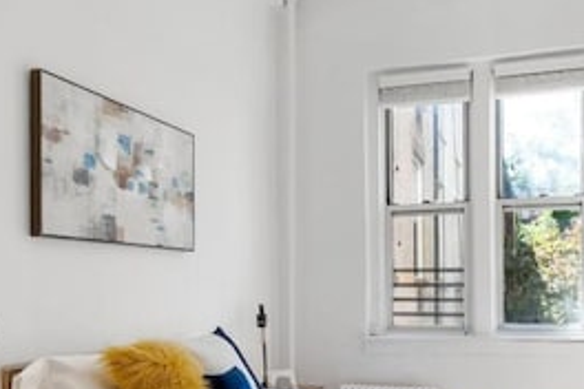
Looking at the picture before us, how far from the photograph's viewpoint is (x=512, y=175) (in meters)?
4.62

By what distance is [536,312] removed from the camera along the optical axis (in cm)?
446

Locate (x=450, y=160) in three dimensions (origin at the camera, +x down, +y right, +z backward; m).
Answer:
(-0.19, 0.98, -4.73)

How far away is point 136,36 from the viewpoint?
126 inches

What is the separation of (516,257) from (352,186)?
108 cm

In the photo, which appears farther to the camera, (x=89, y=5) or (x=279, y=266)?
(x=279, y=266)

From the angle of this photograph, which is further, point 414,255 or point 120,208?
point 414,255

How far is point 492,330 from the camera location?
4.43 m

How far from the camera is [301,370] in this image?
4625 mm

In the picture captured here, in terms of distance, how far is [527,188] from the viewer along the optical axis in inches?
180

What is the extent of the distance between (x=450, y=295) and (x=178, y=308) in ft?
6.49

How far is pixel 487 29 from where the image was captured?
461 centimetres

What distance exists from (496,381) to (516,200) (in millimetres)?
1103

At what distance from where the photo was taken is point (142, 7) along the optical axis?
3.28 meters

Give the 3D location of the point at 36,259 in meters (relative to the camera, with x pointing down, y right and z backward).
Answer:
(0.23, -0.88, -2.44)

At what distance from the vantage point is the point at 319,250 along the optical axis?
4.71 m

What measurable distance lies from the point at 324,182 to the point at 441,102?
86cm

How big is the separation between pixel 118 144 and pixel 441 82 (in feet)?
7.96

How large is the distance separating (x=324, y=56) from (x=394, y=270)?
1.45m

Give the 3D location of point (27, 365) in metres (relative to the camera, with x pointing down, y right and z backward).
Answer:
(0.55, -0.84, -2.22)

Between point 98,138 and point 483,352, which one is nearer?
point 98,138
